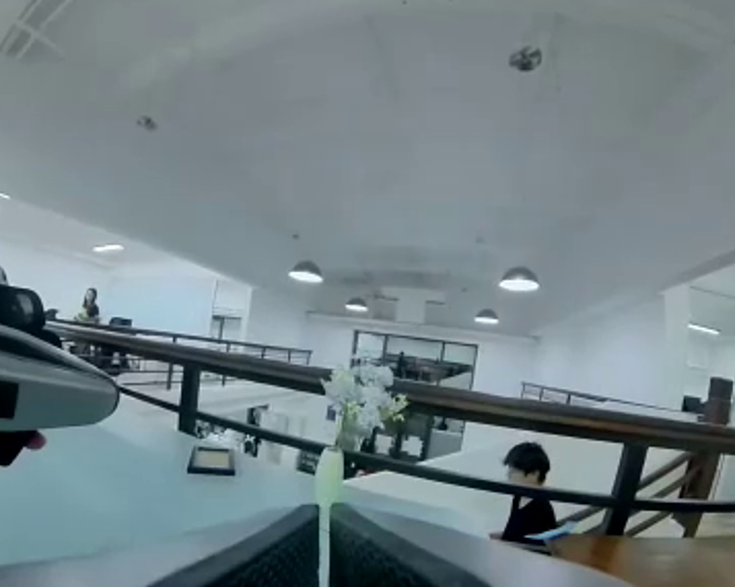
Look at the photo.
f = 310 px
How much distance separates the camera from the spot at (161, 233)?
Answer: 3.45 m
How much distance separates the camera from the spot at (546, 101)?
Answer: 2.47 m
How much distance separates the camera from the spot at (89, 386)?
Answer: 0.12 m
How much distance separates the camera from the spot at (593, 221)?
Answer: 3.58 m
